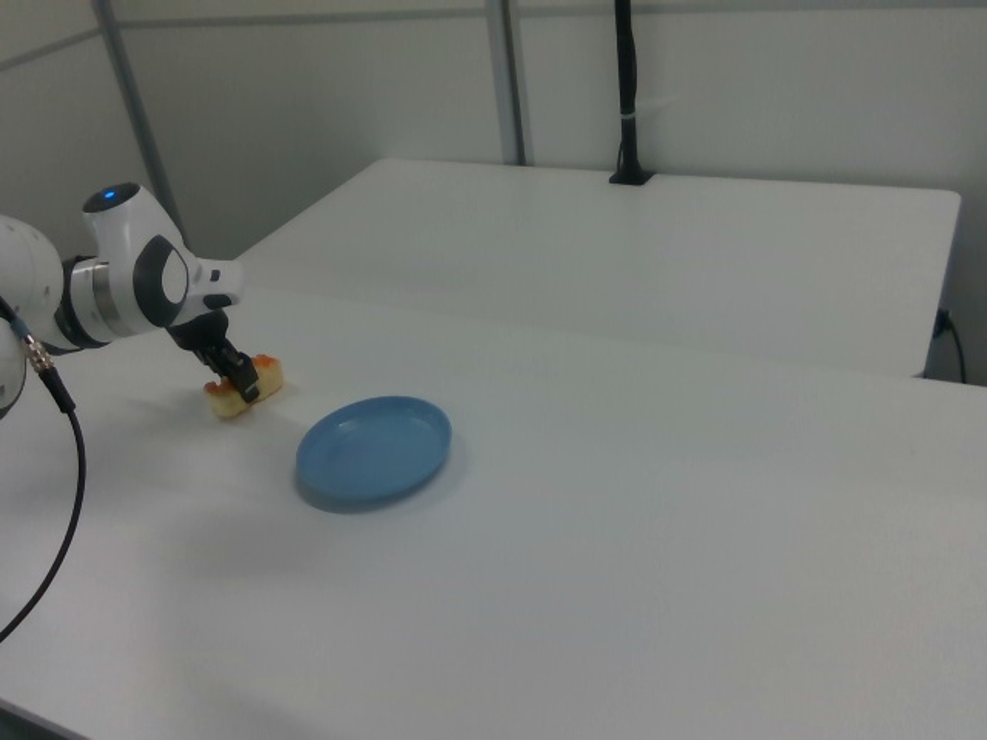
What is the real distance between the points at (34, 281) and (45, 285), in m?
0.019
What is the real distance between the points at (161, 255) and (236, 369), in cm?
21.4
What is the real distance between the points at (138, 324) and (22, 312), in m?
0.238
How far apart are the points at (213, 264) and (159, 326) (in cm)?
15.1
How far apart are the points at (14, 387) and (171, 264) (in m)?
0.407
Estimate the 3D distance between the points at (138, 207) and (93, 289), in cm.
11.0
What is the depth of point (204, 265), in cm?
119.5
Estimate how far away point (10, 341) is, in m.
0.693
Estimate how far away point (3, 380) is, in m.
0.684
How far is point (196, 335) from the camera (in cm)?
121.2
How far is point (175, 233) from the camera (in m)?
1.136
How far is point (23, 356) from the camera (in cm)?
71.2
